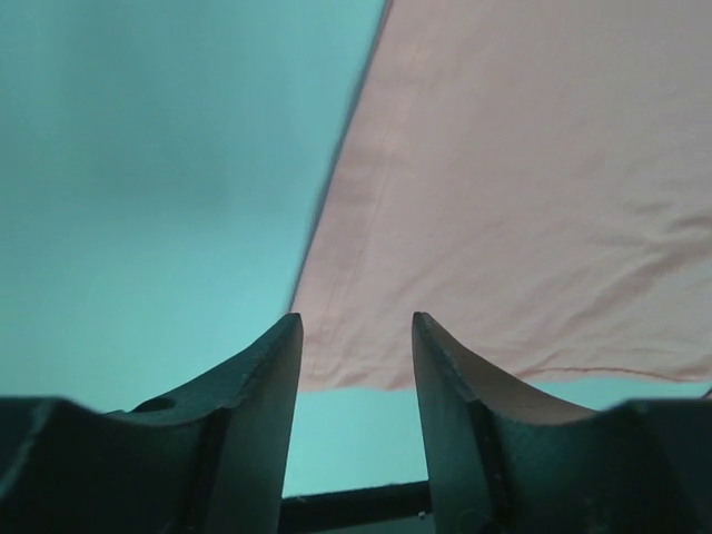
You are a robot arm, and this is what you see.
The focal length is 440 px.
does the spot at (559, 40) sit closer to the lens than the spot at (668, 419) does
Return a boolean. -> False
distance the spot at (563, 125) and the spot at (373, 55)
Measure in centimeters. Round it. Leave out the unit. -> 10
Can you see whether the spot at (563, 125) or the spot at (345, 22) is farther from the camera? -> spot at (563, 125)
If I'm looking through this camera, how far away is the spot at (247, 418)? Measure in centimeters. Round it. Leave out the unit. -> 8
